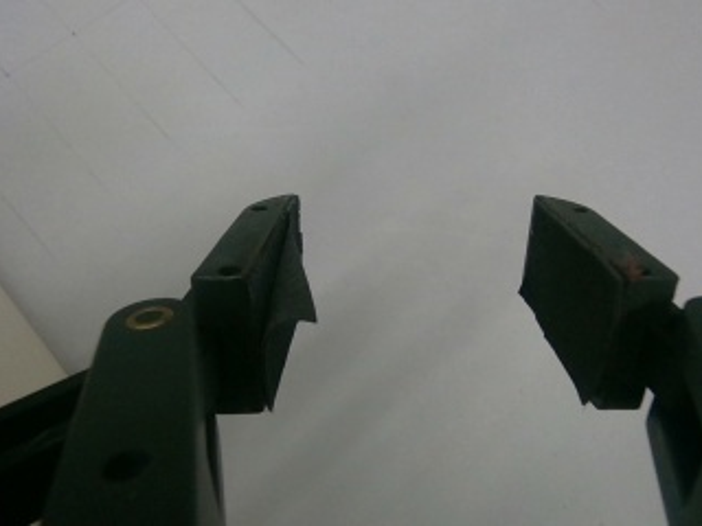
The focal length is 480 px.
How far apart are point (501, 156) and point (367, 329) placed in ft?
0.290

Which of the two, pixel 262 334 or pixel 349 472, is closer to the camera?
pixel 262 334

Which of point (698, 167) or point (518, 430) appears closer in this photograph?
point (518, 430)

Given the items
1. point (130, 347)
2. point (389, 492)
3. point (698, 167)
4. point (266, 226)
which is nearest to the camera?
point (130, 347)

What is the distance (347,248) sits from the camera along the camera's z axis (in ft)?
0.592

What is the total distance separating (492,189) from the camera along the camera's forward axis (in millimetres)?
185

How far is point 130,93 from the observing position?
0.649ft

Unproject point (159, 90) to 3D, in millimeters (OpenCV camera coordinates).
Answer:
(-77, -69, 198)

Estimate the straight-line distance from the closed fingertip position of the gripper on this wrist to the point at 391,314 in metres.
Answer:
0.071

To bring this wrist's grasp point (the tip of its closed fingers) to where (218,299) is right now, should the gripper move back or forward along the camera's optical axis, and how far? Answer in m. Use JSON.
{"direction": "back", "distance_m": 0.028}

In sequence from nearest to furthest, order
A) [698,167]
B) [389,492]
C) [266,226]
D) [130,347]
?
[130,347] → [266,226] → [389,492] → [698,167]

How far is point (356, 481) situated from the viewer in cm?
16.0

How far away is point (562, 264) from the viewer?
0.305 feet

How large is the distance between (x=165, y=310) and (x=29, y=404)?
2.2cm

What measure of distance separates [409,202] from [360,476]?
0.330ft

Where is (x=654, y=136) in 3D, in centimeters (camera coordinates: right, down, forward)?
(12.8, -5.3, 19.0)

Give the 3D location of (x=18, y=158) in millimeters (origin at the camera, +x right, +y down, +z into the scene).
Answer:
(-126, -40, 191)

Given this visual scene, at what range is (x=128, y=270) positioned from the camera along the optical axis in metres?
0.180

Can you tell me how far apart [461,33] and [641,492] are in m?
0.193

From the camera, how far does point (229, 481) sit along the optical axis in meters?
0.161

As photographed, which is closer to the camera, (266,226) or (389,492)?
(266,226)

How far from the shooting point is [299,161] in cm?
18.9

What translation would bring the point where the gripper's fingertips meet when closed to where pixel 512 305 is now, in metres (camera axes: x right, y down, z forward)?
(0.047, 0.021, 0.067)

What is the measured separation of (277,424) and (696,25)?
9.77 inches

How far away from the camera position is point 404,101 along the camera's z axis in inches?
7.69

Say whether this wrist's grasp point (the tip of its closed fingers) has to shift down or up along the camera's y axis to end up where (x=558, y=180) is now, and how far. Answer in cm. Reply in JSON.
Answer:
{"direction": "up", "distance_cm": 2.9}

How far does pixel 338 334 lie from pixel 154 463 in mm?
120
